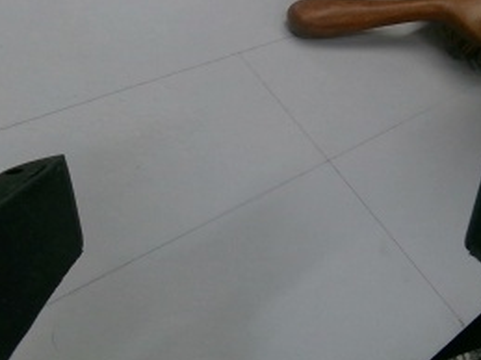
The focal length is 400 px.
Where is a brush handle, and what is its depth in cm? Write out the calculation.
Position in the image: (322, 17)
Edges: (288, 17), (439, 14)
Size in pixels = sqrt((439 - 288)^2 + (17 - 14)^2) = 151 px
Actual size ≈ 10.2 cm
Distance = focal length * actual size / size in pixels = 400 * 10.2 / 151 = 27.0 cm
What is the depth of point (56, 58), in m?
0.23
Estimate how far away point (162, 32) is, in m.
0.25
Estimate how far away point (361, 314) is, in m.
0.19
